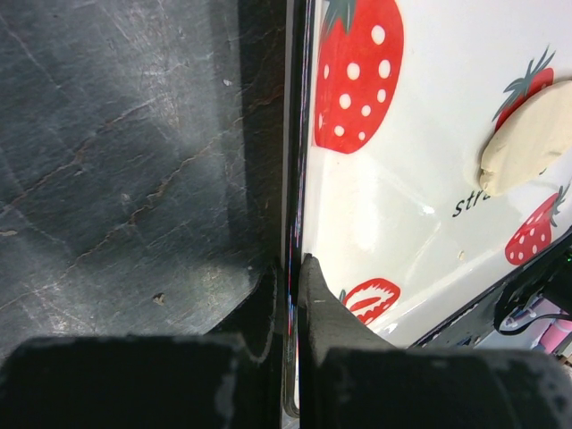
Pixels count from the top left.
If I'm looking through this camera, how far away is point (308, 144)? Around 122mm.
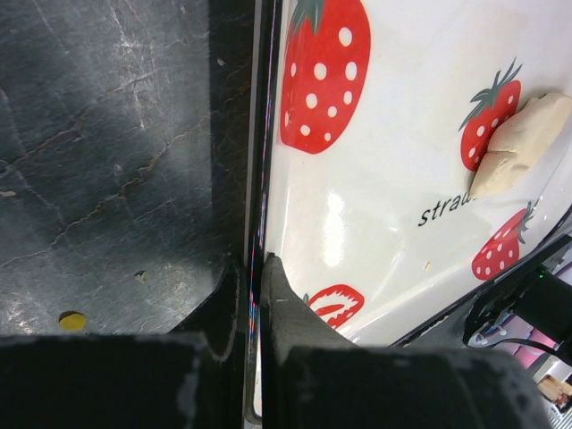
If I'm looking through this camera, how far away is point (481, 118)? Around 203mm.
